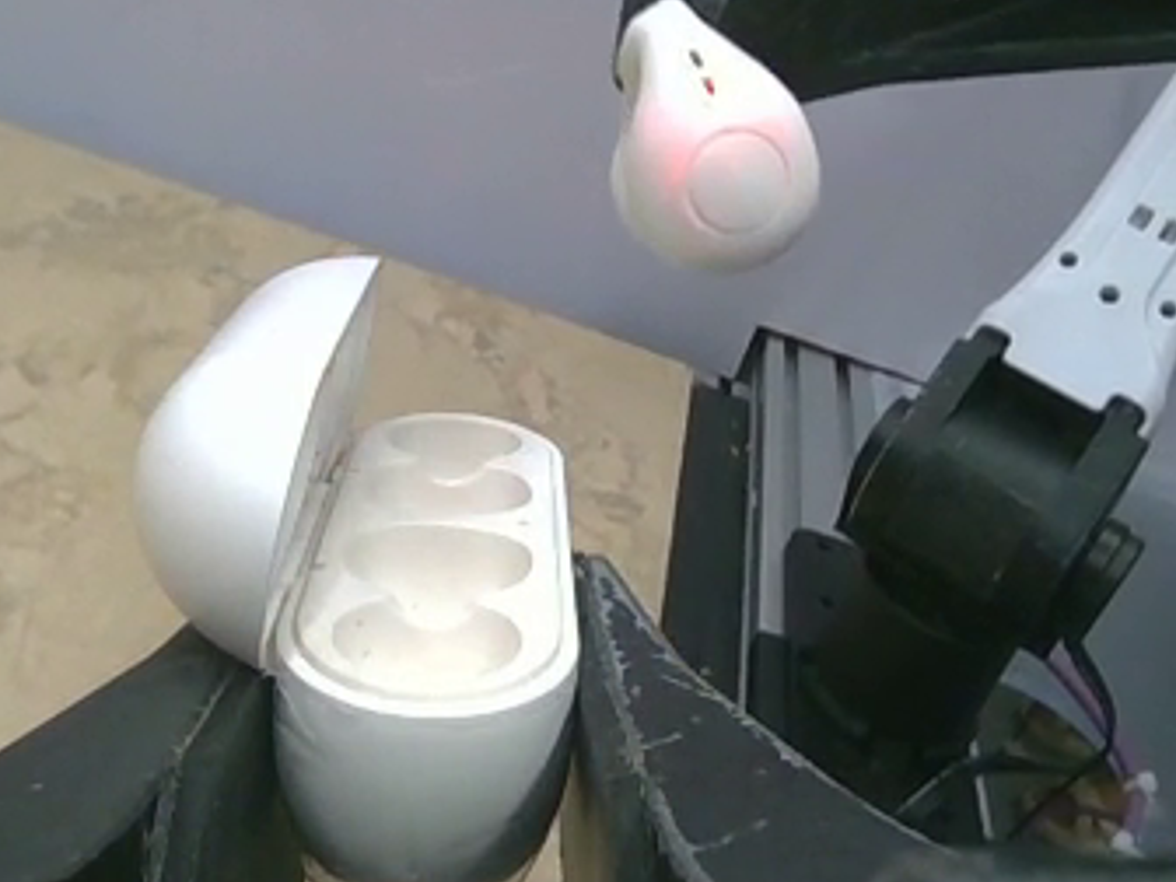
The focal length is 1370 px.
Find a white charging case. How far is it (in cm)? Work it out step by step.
Pixel: (386, 565)
Opposite edges: (242, 308), (541, 843)
Size in pixels = √((541 − 242)² + (843 − 308)²) = 613 px
Actual size ≈ 5.0 cm
Depth = focal length × actual size / size in pixels = 1370 × 5.0 / 613 = 11.2 cm
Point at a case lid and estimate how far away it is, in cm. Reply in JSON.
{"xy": [246, 442], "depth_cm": 10.3}
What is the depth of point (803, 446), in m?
0.67
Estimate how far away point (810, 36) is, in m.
0.13
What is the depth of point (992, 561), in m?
0.42
